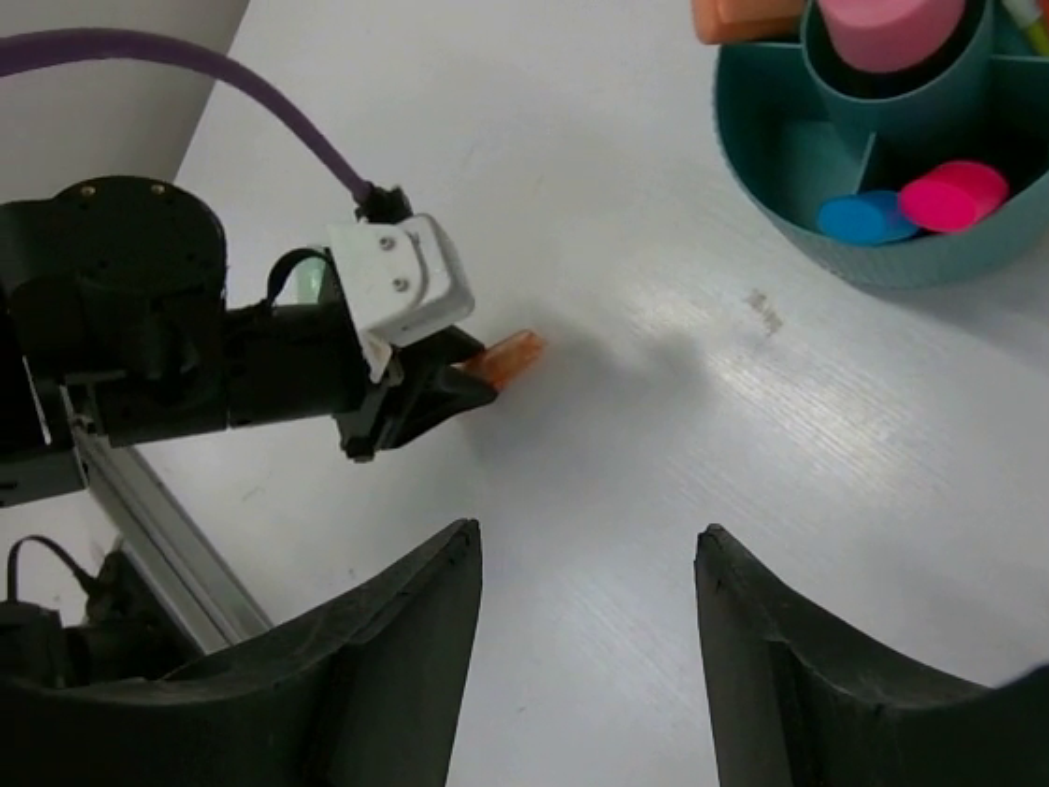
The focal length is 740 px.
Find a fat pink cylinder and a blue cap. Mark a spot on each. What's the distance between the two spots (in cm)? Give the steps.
Fat pink cylinder: at (879, 28), depth ≈ 22.6 cm
Blue cap: at (864, 219), depth ≈ 24.8 cm
Gap across the image ≈ 5.3 cm
Depth gap = 24.8 − 22.6 = 2.2 cm
Distance = √(gap across the image² + depth gap²) = √(5.3² + 2.2²) = 5.7 cm
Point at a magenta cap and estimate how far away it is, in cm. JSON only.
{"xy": [954, 193], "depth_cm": 24.1}
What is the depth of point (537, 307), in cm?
45.8
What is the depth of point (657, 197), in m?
0.42
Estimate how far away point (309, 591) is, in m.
0.54
